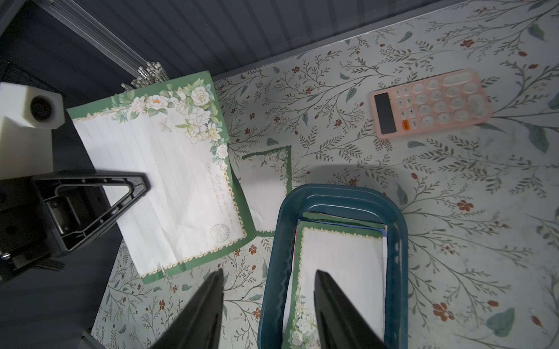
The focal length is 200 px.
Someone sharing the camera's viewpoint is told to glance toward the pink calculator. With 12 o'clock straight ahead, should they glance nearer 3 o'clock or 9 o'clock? 3 o'clock
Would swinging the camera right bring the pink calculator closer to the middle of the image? Yes
